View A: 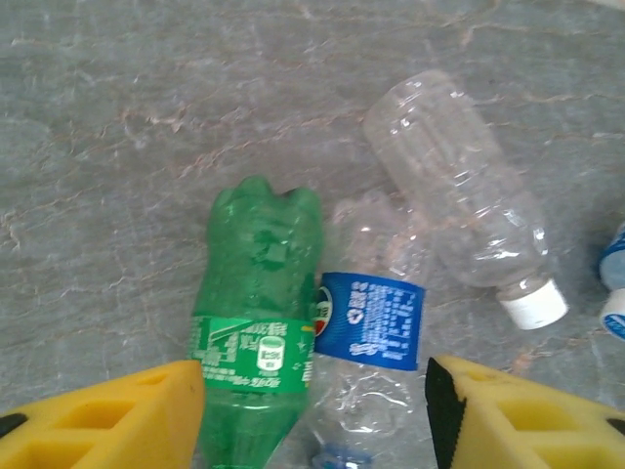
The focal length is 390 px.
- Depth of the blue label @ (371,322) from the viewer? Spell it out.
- eighteen centimetres
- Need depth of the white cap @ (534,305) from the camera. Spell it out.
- twenty-two centimetres
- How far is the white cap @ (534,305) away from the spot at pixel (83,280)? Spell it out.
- twenty-five centimetres
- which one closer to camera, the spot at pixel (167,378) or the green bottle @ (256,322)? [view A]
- the spot at pixel (167,378)
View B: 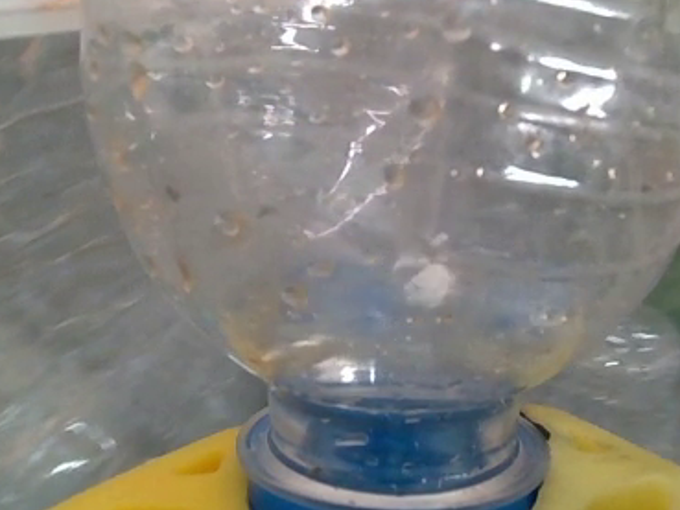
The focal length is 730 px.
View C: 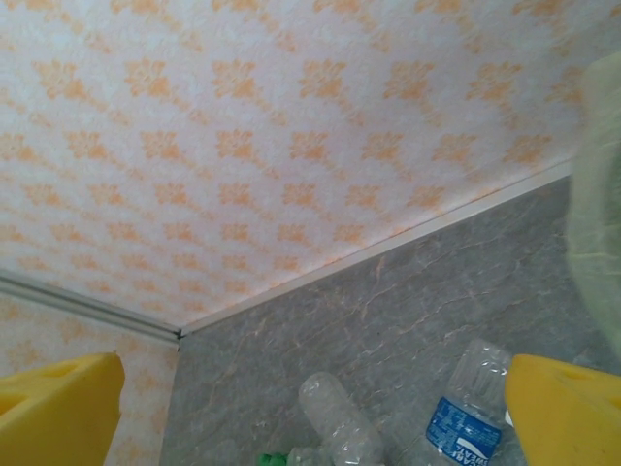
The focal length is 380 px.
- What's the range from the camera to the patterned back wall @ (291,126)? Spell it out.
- forty-six centimetres
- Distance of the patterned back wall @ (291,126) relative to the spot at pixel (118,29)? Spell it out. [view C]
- twenty centimetres
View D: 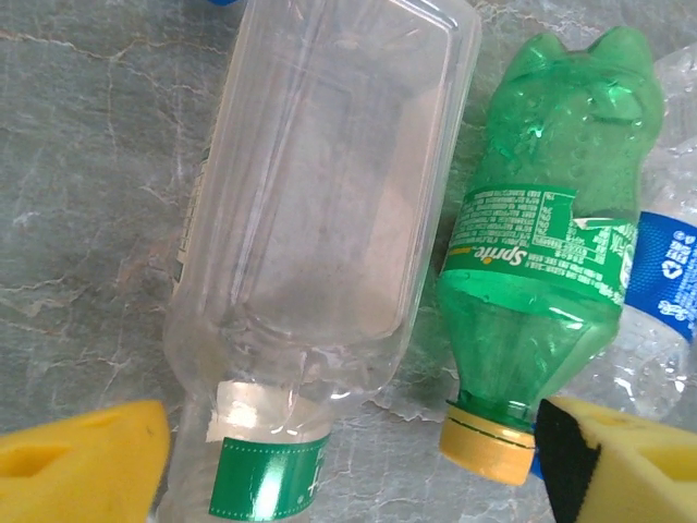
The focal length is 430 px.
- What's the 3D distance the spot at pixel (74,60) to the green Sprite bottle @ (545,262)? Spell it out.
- fifteen centimetres
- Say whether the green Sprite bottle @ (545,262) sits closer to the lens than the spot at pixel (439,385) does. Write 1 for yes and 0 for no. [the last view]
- 1
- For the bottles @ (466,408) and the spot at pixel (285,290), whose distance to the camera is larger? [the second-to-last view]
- the spot at pixel (285,290)
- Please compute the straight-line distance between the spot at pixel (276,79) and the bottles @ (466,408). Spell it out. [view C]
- forty centimetres
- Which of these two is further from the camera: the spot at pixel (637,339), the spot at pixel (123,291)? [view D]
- the spot at pixel (637,339)
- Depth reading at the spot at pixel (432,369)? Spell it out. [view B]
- six centimetres
